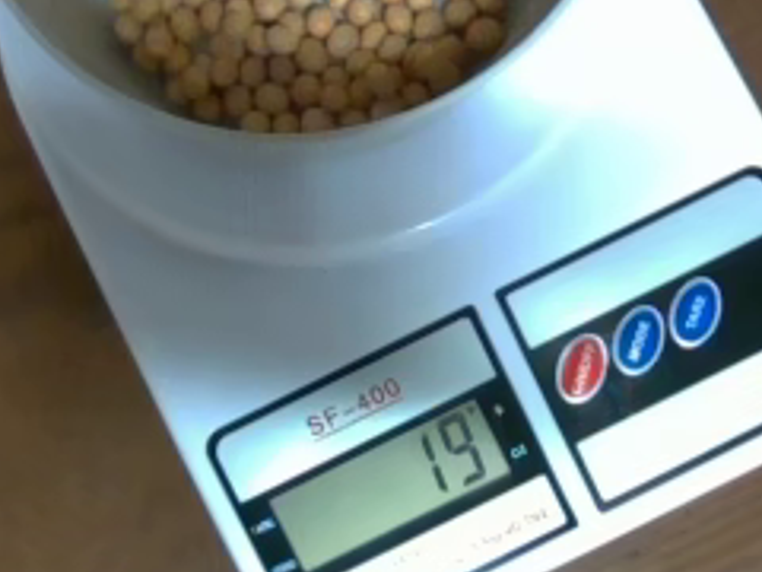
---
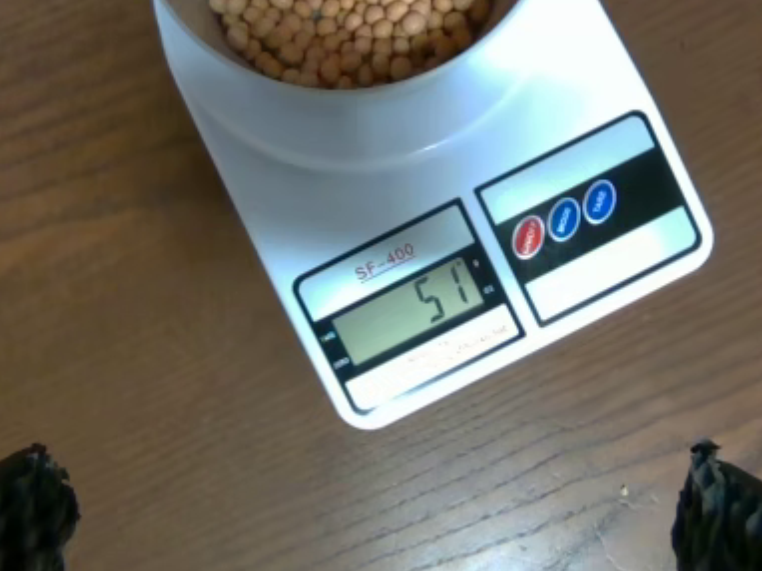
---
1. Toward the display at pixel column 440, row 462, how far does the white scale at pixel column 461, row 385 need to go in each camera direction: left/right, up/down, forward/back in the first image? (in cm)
Left 0.5 cm, down 1.7 cm, forward 0.1 cm
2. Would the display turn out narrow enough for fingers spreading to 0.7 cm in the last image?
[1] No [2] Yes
[1] No
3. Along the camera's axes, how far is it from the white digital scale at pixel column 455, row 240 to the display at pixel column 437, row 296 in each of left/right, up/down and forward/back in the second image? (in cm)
Left 0.6 cm, down 2.0 cm, forward 0.1 cm
